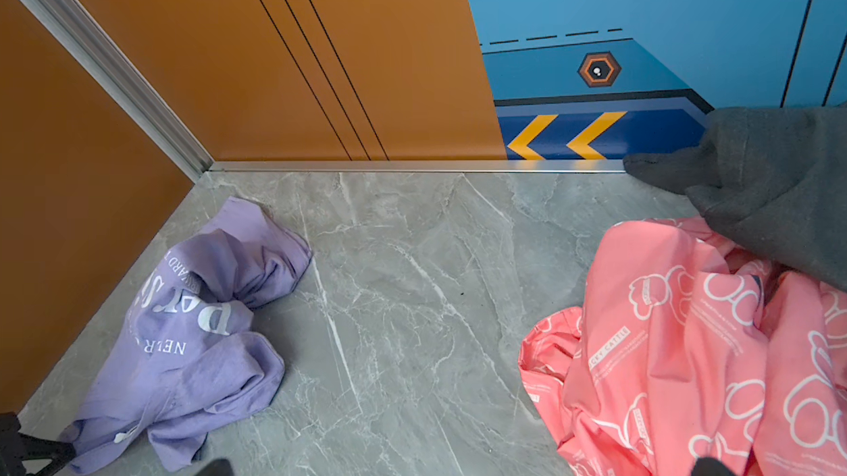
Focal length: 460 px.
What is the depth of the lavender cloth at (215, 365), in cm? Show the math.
True size: about 18.6 cm
Opposite edges: (125, 317), (273, 396)
Size in pixels = sqrt((273 - 125)^2 + (396 - 317)^2) = 168 px
Depth = focal length * true size / size in pixels = 460 * 18.6 / 168 = 50.9 cm
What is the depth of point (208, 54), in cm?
67.7
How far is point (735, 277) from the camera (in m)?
0.271
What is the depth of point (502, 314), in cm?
48.9
